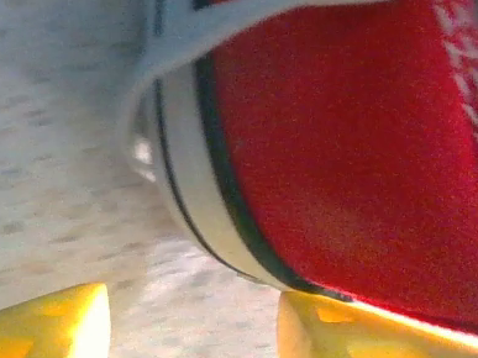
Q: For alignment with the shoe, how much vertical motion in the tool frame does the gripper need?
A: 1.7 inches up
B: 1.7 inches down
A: A
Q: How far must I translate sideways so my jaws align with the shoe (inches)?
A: 0.7 inches to the right
